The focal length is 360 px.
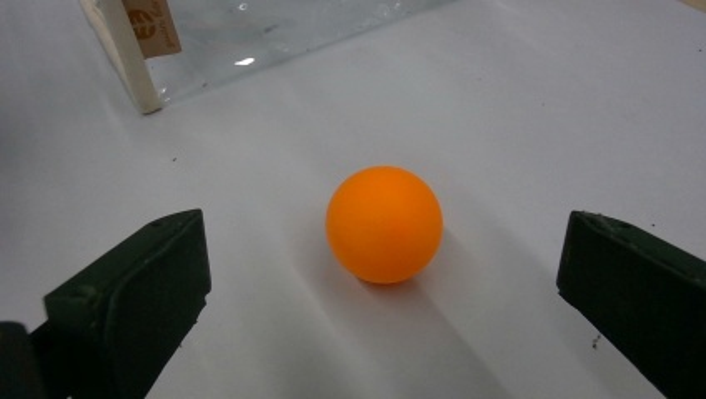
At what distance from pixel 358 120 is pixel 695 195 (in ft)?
0.515

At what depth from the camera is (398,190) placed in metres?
0.113

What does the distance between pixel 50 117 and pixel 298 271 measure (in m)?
0.158

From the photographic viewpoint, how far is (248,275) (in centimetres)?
13.7

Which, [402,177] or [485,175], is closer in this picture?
[402,177]

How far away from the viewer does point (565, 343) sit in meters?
0.124

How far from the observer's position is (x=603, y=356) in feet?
0.400

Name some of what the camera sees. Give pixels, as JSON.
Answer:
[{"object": "clear bag", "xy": [250, 32]}]

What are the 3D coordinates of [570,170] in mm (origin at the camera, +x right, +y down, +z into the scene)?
(102, -13, 169)

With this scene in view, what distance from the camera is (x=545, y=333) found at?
0.414ft

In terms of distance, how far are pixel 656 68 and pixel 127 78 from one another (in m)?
0.292

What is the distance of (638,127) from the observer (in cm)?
18.6

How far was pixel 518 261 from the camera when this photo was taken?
0.142 meters

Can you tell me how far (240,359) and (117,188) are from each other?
0.318 feet

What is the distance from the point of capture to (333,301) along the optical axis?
0.132m

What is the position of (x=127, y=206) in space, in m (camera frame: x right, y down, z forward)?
(-0.096, 0.004, 0.154)

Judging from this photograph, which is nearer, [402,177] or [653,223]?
[402,177]

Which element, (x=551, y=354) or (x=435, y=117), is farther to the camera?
(x=435, y=117)
